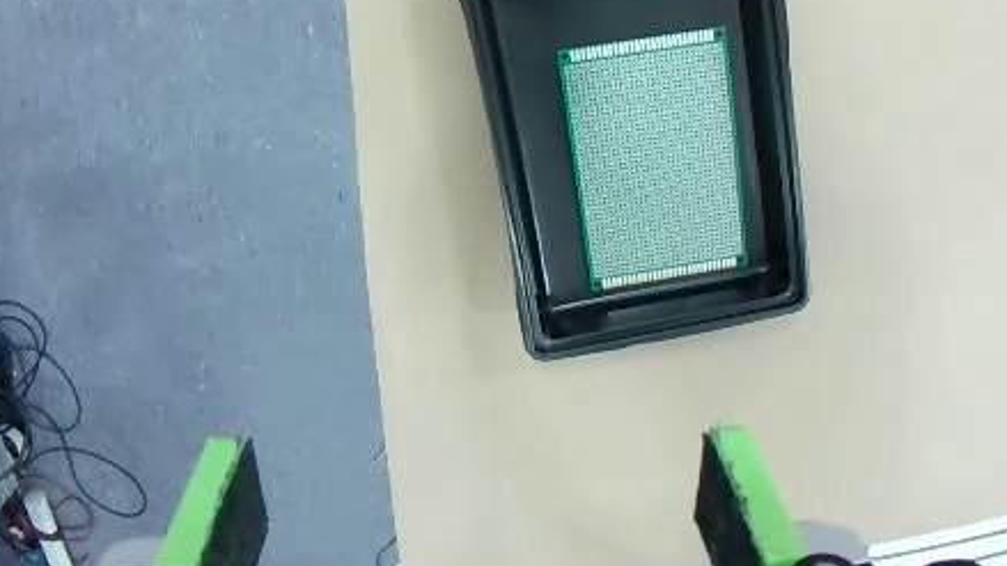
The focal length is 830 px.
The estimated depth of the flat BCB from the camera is 15.2 inches.
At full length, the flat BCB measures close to 4.7 inches.
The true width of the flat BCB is 3.2 inches.
